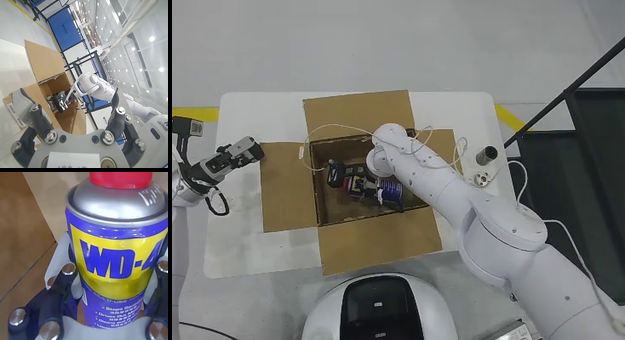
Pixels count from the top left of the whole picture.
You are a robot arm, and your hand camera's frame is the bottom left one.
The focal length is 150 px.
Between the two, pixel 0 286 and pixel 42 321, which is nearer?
pixel 42 321

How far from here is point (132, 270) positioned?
8.0cm

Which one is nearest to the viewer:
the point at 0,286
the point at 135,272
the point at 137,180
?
the point at 137,180

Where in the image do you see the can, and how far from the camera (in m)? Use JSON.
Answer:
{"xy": [116, 220], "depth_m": 0.062}

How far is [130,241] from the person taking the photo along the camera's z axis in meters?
0.066

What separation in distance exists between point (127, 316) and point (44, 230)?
13.3 centimetres

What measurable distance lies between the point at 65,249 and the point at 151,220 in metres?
0.065

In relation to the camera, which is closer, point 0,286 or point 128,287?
point 128,287

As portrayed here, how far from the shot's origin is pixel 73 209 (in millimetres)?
71

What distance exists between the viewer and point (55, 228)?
189 mm

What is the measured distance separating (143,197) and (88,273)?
0.055 m

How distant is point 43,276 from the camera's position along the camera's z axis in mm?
180

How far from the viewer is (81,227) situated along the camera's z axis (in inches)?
2.84

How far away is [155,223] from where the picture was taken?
0.062m

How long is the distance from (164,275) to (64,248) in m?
0.069

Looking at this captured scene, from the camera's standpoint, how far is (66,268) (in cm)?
9.7

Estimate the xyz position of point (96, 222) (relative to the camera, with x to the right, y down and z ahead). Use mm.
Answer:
(5, -15, 65)

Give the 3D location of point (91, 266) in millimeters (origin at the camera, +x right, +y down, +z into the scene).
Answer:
(4, 6, 86)
